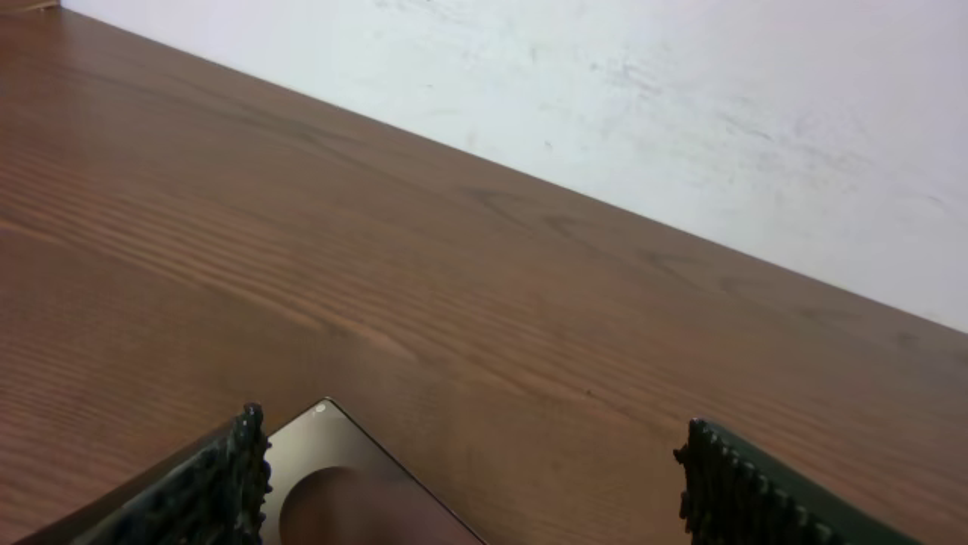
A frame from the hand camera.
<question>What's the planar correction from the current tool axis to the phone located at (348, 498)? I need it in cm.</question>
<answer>The gripper should go 6.2 cm left and 11.5 cm down.</answer>
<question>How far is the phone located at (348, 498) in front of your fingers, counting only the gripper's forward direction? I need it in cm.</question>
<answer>Roughly 8.1 cm.</answer>
